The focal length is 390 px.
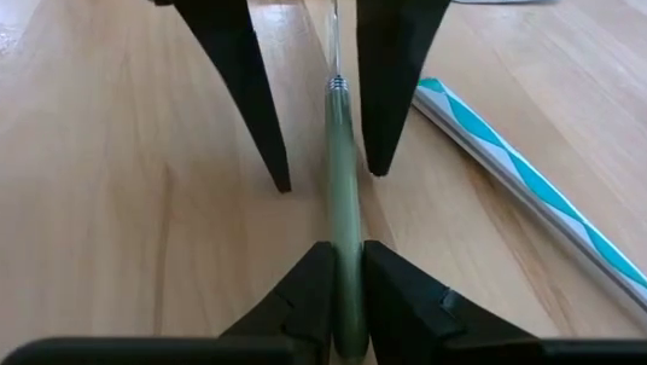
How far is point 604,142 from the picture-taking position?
0.156 meters

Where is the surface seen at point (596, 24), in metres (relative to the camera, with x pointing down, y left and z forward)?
(-0.083, -0.144, 0.212)

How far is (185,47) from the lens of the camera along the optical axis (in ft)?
0.517

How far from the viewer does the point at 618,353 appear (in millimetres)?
35

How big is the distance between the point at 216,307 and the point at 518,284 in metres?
0.076

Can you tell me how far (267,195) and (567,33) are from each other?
0.186 meters

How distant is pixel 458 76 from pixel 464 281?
101mm

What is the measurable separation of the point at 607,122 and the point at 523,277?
0.099m

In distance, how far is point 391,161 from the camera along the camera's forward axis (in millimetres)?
123

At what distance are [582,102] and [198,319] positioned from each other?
0.570 feet

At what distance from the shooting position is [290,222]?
104 millimetres

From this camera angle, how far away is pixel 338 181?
9.9cm

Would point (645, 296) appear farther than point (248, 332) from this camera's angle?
Yes

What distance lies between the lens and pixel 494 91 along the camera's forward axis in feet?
0.545

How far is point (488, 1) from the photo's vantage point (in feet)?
0.699

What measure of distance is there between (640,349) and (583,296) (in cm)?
8.0

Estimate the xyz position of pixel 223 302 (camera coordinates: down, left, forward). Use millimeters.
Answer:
(27, 22, 86)

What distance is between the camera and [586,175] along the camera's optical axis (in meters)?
0.143

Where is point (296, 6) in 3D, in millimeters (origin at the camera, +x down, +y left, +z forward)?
(-77, 12, 173)

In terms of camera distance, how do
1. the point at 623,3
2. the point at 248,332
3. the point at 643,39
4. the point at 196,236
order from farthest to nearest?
the point at 623,3 > the point at 643,39 > the point at 196,236 > the point at 248,332

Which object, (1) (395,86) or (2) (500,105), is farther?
(2) (500,105)

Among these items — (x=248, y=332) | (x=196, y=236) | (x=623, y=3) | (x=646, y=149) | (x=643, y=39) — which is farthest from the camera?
(x=623, y=3)

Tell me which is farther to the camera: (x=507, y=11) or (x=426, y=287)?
(x=507, y=11)
